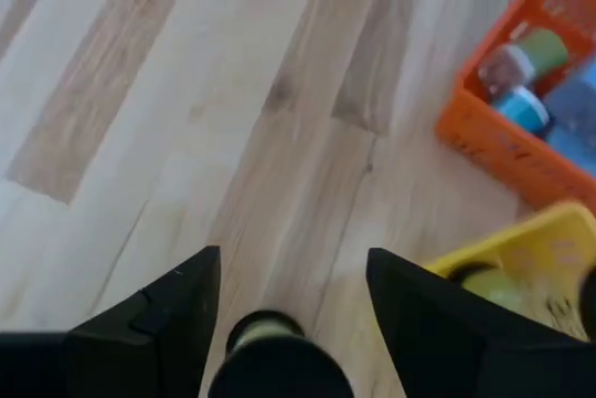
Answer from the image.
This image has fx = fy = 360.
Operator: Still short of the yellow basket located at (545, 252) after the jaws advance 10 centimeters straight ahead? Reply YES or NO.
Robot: NO
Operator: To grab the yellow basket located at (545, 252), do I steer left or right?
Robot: right
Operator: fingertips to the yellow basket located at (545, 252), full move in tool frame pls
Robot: right by 13.4 centimeters, down by 3.2 centimeters and forward by 6.5 centimeters
